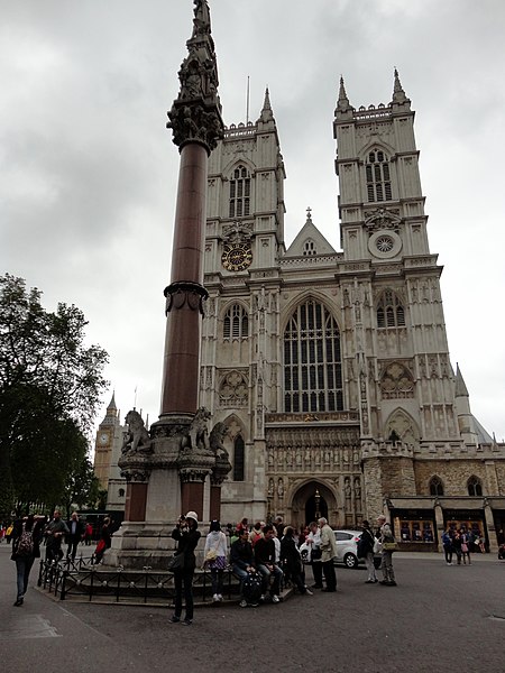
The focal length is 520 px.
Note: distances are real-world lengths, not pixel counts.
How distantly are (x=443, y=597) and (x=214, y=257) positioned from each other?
3847cm

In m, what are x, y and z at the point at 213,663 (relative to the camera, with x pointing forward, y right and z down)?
(5.61, -0.42, 3.53)

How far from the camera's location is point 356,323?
40.7 metres

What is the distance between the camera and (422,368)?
39.0m

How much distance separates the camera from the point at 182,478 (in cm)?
1171

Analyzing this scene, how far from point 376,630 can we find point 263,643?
6.04 ft

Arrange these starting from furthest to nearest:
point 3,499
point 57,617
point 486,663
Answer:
1. point 3,499
2. point 57,617
3. point 486,663

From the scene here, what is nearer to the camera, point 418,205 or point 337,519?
point 337,519

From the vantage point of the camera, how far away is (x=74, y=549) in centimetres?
1596

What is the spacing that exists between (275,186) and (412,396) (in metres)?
23.2

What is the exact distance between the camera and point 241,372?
4247 cm

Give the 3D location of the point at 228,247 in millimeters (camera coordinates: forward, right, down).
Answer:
(47406, -2200, -8134)

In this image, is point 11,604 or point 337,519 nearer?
point 11,604

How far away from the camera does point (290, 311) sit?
43781mm

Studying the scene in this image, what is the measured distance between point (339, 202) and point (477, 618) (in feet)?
140

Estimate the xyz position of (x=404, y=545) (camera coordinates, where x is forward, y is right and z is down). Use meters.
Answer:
(27.70, 8.10, 11.15)

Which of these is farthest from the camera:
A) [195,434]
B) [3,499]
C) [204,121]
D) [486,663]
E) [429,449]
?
[429,449]

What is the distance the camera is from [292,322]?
1727 inches

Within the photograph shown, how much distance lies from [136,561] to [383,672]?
6.89m

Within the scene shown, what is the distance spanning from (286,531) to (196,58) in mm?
14266

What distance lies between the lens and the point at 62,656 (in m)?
5.71

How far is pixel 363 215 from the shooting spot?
149 ft

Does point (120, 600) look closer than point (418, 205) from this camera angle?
Yes
